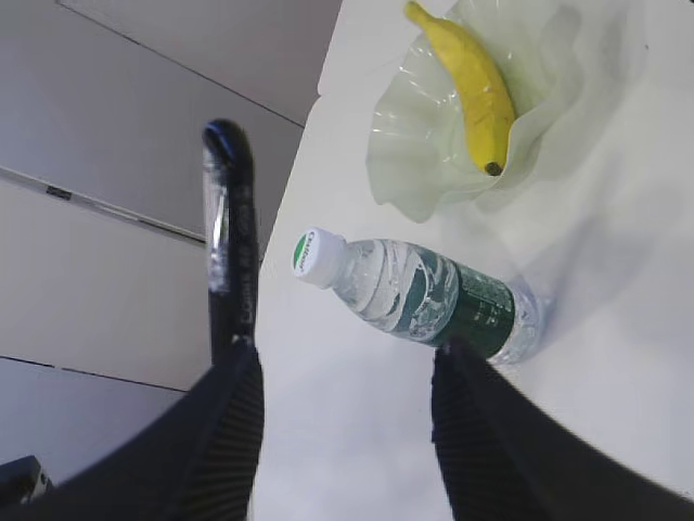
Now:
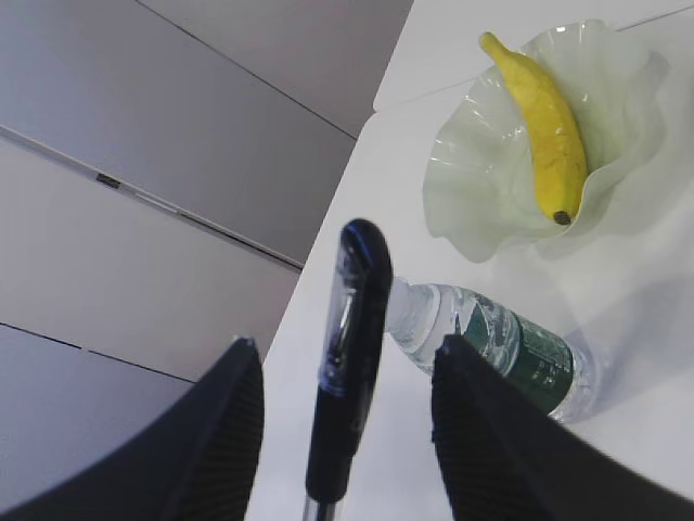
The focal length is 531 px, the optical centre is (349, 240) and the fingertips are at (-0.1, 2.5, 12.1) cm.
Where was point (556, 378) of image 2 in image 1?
[498, 318]
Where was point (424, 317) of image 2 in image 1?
[368, 274]
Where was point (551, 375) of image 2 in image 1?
[493, 315]
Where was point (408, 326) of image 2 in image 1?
[352, 283]
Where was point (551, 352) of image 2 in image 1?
[491, 293]
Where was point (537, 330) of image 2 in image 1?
[476, 275]
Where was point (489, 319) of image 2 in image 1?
[428, 268]
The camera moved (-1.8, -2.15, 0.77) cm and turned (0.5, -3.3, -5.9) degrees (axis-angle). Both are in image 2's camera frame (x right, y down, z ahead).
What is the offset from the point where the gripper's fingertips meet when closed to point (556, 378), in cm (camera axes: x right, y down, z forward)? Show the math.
In image 1: (498, 318)
Lens distortion: small
Without the rotation = (498, 318) rotated by (-0.5, 3.3, 5.9) degrees = (522, 341)
Shift in y = 341 − 378 = -37 px
Pixels from centre = 341 − 240 = 101 px
Depth = (focal length × move down − pixels from centre × move ahead) / shift = (531 × (-2.15) − 101 × 0.77) / (-37) = (-1141.65 − 77.77) / (-37) = -1219.42 / (-37) = 33.0 cm
Right of the camera = (x − centre x) × depth / focal length = (556 − 349) × 33.0 / 531 = 12.9 cm
Down from the camera = (y − centre y) × depth / focal length = (378 − 240) × 33.0 / 531 = 8.6 cm
From the fingertips = (right, down, depth) − fingertips = (12.9, 8.6, 33.0) − (-0.1, 2.5, 12.1) = (13.0, 6.1, 20.9) cm
Between the fingers? no
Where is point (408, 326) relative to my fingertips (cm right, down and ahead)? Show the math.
In image 1: (352, 283)
Lens distortion: small
Without the rotation = (352, 283) rotated by (-0.5, 3.3, 5.9) degrees = (378, 289)
Shift in y = 289 − 326 = -37 px
Pixels from centre = 289 − 240 = 49 px
Depth = (focal length × move down − pixels from centre × move ahead) / shift = (531 × (-2.15) − 49 × 0.77) / (-37) = (-1141.65 − 37.73) / (-37) = -1179.38 / (-37) = 31.9 cm
Right of the camera = (x − centre x) × depth / focal length = (408 − 349) × 31.9 / 531 = 3.5 cm
Down from the camera = (y − centre y) × depth / focal length = (326 − 240) × 31.9 / 531 = 5.2 cm
From the fingertips = (right, down, depth) − fingertips = (3.5, 5.2, 31.9) − (-0.1, 2.5, 12.1) = (3.6, 2.7, 19.8) cm
Between the fingers? no
